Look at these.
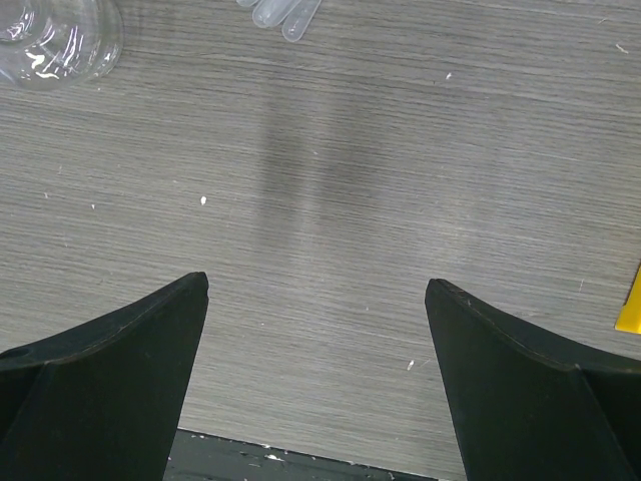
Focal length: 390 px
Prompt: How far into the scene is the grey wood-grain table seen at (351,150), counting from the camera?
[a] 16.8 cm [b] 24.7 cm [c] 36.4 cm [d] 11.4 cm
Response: b

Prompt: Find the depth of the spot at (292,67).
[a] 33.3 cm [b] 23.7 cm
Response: b

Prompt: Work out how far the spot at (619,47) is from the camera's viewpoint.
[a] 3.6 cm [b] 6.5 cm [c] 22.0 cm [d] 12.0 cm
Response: c

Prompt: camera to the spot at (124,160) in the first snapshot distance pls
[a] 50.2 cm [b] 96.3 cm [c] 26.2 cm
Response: c

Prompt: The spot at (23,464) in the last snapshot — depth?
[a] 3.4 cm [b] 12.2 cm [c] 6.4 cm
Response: c

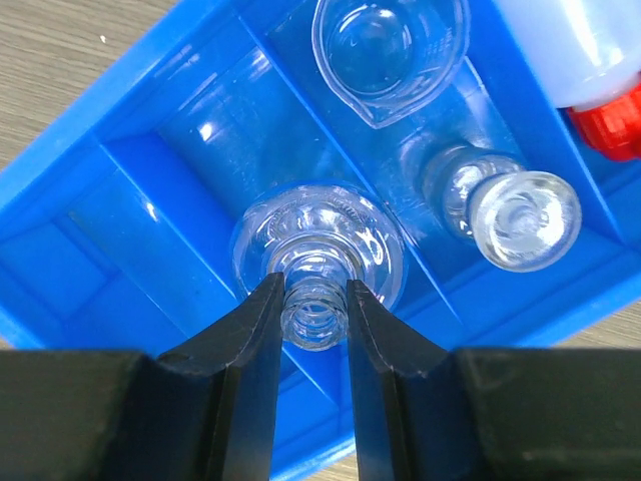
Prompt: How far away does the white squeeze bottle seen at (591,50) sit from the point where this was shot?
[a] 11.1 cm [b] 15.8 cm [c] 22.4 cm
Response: b

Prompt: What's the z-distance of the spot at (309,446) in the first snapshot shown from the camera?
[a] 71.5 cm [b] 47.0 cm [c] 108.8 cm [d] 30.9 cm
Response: d

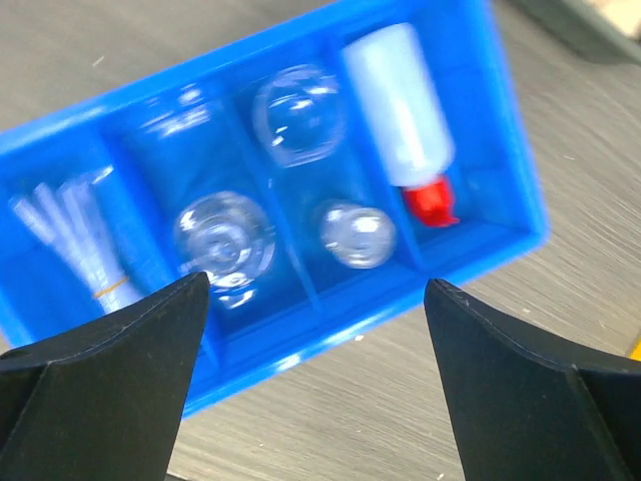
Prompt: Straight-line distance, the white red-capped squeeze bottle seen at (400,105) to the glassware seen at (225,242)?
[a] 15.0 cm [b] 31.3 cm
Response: a

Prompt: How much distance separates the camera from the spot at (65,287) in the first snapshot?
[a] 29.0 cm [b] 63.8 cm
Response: a

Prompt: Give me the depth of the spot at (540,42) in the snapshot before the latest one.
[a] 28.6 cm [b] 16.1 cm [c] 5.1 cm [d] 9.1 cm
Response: b

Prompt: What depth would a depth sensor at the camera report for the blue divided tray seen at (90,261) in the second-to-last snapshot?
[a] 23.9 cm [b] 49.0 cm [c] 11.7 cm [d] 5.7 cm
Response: a

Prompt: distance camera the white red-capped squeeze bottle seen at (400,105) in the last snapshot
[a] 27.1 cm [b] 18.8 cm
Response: a

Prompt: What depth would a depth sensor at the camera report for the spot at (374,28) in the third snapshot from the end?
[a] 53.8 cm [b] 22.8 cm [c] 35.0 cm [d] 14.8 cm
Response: b

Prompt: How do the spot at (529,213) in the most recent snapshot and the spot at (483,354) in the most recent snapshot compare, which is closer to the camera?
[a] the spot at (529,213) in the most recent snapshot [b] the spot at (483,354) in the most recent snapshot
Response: b

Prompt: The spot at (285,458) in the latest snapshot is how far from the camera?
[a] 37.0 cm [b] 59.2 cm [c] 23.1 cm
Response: a

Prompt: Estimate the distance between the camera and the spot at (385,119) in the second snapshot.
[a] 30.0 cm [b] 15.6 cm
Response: b

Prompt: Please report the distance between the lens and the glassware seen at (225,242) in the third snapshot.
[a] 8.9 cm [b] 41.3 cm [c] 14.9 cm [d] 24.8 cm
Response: d

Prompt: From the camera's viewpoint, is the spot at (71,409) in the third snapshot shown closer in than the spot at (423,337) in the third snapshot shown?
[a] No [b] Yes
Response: b

